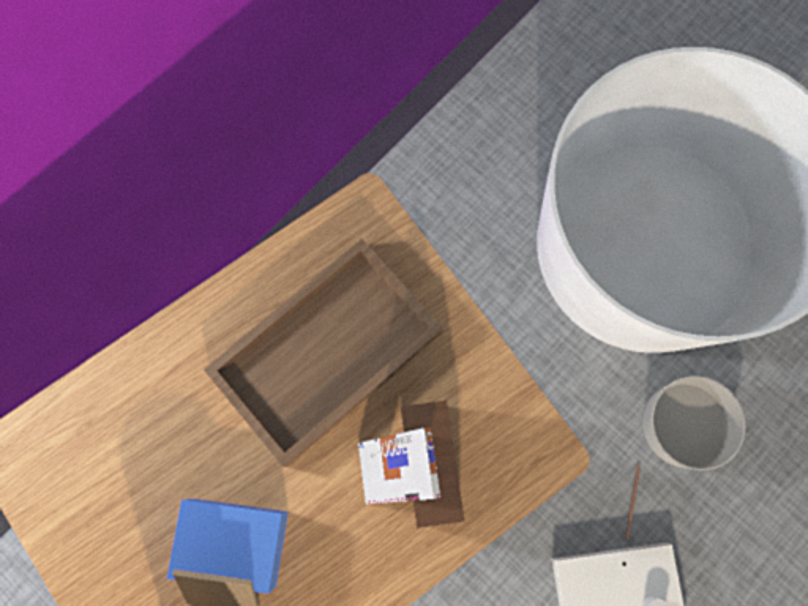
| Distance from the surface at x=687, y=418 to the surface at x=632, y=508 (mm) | 100 |
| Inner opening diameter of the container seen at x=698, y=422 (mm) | 81 |
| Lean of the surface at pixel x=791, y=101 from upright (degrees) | 5 |
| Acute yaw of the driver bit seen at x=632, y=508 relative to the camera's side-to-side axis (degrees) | 77 |
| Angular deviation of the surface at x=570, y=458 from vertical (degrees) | 90 |
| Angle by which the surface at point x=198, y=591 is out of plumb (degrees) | 27 |
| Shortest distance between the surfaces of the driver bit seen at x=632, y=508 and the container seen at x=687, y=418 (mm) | 19 |
